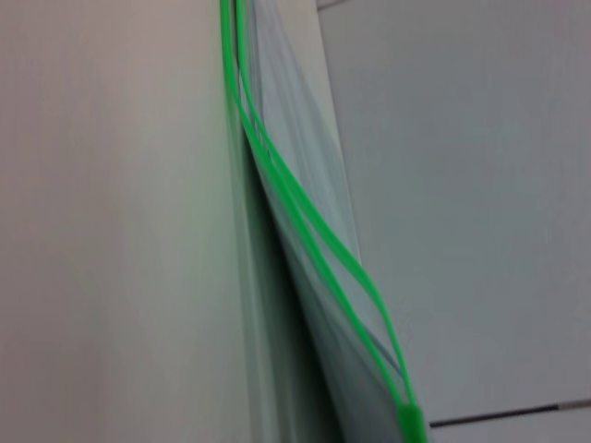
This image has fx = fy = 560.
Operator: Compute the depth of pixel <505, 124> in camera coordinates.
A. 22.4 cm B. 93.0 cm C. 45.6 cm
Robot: C
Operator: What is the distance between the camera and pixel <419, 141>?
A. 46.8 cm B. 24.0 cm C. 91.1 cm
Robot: A
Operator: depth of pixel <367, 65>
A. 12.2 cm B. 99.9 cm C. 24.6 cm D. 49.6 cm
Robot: D
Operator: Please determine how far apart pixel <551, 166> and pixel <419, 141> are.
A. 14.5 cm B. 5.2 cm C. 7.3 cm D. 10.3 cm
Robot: D
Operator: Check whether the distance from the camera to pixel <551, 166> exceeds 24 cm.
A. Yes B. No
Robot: A
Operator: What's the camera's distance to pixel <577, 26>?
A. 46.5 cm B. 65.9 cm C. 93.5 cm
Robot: A
